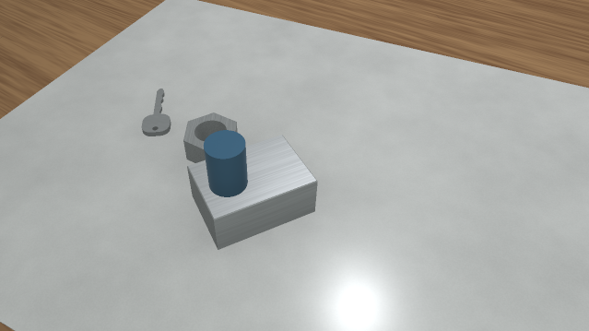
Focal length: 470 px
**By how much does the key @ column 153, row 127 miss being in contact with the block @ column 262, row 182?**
0.061 m.

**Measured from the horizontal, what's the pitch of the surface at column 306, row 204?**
90°.

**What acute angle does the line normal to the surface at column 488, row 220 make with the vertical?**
0°.

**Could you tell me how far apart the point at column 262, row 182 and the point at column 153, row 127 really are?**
0.107 m.

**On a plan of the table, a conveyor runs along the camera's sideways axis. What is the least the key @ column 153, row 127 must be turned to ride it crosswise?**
8°.

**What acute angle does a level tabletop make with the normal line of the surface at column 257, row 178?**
90°.

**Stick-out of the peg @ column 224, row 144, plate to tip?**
0.028 m.

